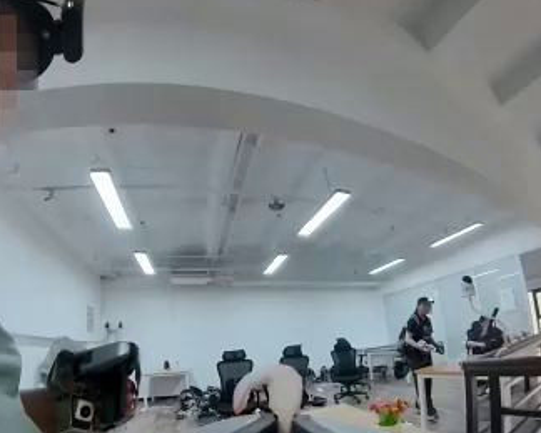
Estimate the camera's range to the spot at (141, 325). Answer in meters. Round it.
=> 5.41 m
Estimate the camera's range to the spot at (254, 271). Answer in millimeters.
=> 6303 mm
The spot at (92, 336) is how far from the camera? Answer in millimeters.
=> 4638 mm
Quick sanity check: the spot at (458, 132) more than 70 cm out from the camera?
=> Yes
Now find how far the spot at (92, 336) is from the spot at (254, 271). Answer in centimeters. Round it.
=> 418 cm
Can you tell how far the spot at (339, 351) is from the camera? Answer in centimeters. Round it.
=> 427 cm
